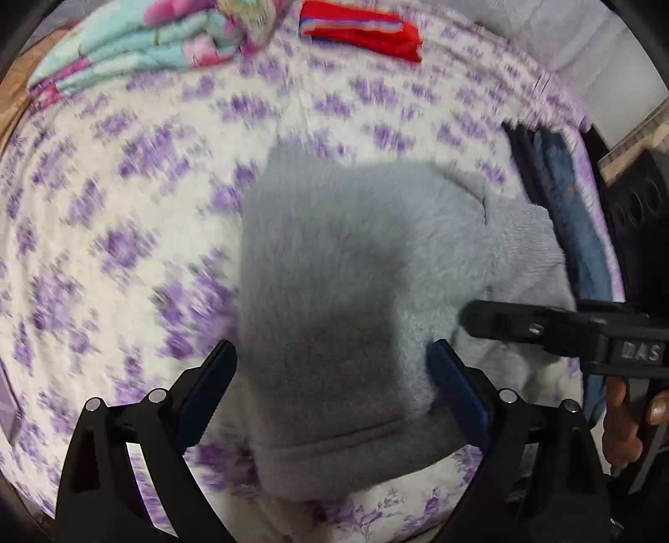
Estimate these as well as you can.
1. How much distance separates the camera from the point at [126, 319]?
~13.1 cm
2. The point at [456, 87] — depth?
~35.7 cm
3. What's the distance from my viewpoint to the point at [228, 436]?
~11.9 cm
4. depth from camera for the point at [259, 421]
~11.8 cm
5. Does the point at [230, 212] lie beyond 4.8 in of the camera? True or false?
true
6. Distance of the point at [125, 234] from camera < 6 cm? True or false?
false
